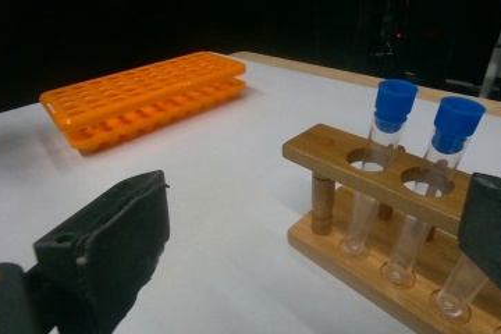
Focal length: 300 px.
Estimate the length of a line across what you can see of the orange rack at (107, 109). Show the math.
True span ~ 23.3 cm
Opposite edges: (57, 125), (236, 78)
Span in the image = sqrt((236 - 57)**2 + (125 - 78)**2) = 185 px
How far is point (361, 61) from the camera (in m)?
1.60
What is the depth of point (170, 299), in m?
0.19
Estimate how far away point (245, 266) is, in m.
0.21
